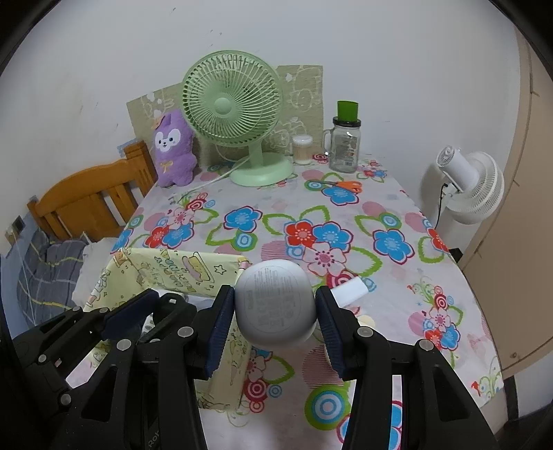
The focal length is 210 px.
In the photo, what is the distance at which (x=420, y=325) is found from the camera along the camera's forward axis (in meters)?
0.221

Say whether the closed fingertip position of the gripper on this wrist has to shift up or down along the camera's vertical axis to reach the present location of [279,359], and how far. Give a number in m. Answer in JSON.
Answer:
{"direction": "down", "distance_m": 0.107}

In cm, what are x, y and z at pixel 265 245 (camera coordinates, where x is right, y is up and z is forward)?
(-1.6, -1.5, 35.6)

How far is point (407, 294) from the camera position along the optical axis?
0.260 metres

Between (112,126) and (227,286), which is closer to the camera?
(227,286)

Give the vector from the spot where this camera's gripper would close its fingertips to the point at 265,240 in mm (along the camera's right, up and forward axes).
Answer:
(-16, 30, 237)

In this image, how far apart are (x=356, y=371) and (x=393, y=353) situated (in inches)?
0.68

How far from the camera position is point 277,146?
60.5cm

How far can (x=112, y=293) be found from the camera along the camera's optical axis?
216mm

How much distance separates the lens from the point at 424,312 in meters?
0.234

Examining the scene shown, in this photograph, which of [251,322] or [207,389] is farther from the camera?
[207,389]

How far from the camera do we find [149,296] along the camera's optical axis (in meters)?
0.131

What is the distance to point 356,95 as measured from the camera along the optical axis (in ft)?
1.598

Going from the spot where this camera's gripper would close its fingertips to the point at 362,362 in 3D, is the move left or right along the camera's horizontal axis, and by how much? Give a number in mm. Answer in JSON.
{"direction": "right", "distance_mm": 31}

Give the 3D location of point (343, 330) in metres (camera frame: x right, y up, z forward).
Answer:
(0.028, -0.038, 0.079)

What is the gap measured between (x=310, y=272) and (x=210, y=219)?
0.760ft

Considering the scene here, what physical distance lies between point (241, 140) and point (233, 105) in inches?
3.47

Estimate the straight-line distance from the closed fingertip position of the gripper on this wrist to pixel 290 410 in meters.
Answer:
0.160

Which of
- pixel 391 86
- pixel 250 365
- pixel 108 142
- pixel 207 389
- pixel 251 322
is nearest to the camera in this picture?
pixel 251 322

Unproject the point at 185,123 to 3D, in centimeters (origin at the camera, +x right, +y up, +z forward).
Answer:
(-24.3, 30.7, 48.1)

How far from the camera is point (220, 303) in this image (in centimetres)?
9.7

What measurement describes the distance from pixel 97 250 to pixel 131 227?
8.10 inches

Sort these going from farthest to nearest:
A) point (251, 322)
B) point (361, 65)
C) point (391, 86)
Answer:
1. point (391, 86)
2. point (361, 65)
3. point (251, 322)

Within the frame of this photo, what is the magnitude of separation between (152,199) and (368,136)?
0.678m

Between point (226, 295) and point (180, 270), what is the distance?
0.541 ft

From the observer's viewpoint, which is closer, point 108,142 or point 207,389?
point 207,389

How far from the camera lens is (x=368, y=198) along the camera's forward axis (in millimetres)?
431
